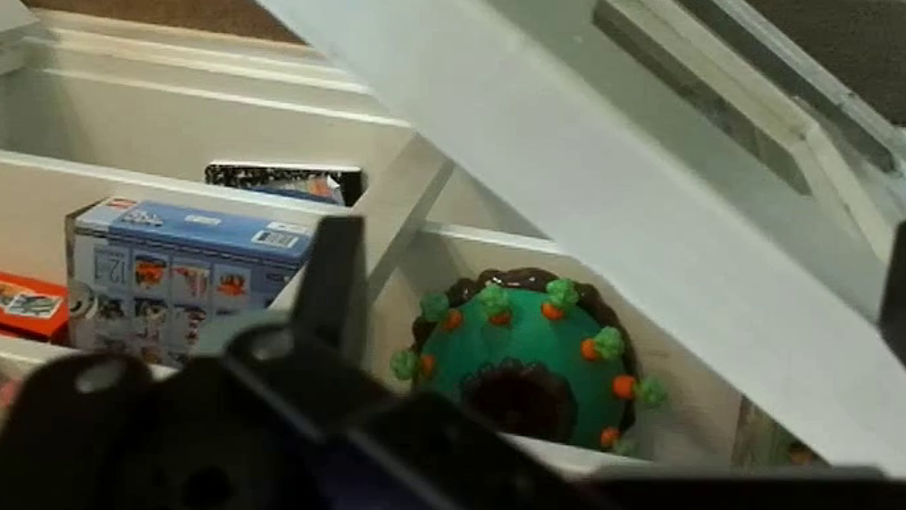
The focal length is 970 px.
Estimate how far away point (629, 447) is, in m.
0.780
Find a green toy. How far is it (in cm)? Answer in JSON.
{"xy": [432, 346], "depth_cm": 78.2}
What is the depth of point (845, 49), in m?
1.092
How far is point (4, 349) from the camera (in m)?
0.551
